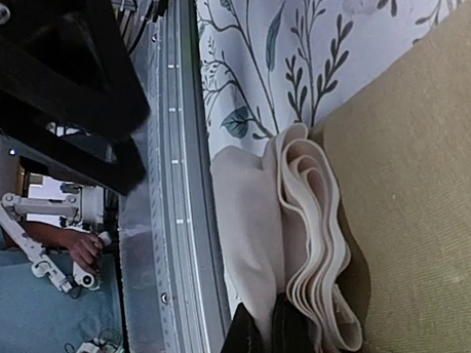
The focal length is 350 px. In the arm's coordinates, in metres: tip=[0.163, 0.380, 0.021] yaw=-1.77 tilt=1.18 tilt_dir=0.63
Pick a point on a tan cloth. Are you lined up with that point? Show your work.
Tan cloth: at (459, 156)
Spot straight below the gripper: (302, 308)
Offset right in the picture ≈ 0.057 m
Offset up in the picture ≈ 0.038 m
Picture right, in the arm's axes = (cos(yaw), sin(yaw)) = (cos(-1.77), sin(-1.77)) = (-0.198, -0.980)
Picture up, in the arm's axes = (-sin(yaw), cos(yaw)) = (0.980, -0.198)
Move = offset right × picture right + offset up × picture up = 0.057 × (-0.198, -0.980) + 0.038 × (0.980, -0.198) = (0.026, -0.063) m
New position = tip + move = (0.163, 0.380) + (0.026, -0.063) = (0.189, 0.317) m
Length of the move = √(0.026² + (-0.063)²) = 0.068 m
Lined up (within 0.02 m)? 0.068 ≥ 0.02, so no
